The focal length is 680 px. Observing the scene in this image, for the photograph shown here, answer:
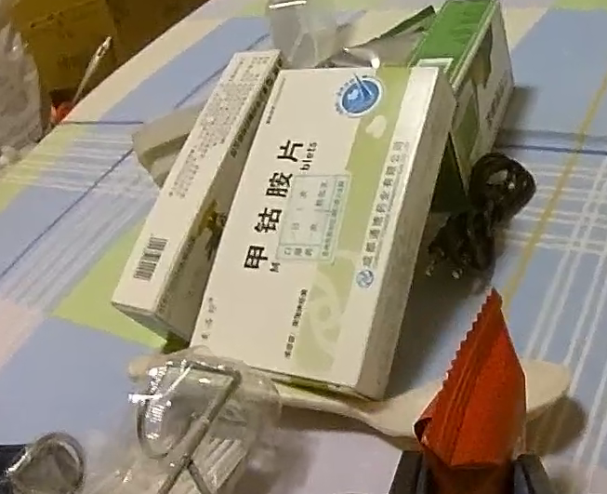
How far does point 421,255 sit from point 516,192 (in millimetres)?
53

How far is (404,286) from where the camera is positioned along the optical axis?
0.229 metres

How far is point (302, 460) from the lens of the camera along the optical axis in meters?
0.222

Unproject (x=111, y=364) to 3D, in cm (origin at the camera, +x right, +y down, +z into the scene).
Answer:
(-8.5, 4.8, 29.2)

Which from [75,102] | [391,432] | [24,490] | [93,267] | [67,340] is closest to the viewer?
[24,490]

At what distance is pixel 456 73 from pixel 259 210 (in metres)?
0.107

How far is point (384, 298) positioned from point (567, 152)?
0.150m

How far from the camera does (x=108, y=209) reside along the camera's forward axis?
0.405 m

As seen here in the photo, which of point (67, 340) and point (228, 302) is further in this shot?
point (67, 340)

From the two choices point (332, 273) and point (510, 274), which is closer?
point (332, 273)

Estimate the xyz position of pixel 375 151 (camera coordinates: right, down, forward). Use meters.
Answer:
(0.024, -0.033, 0.241)

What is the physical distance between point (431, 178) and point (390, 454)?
3.76 inches

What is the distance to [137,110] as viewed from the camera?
51.1 centimetres

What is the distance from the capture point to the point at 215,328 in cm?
24.6

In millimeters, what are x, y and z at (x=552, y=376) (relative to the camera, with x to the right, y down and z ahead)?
(77, 40, 204)

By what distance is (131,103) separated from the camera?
0.525m

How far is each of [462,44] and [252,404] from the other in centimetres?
19.5

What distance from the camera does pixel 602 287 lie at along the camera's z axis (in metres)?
0.240

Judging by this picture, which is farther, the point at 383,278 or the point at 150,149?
the point at 150,149

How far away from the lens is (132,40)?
49.13 inches

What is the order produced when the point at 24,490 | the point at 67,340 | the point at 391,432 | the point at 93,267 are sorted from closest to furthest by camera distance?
the point at 24,490 → the point at 391,432 → the point at 67,340 → the point at 93,267

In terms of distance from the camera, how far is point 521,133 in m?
0.336

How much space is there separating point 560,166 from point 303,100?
0.419 feet
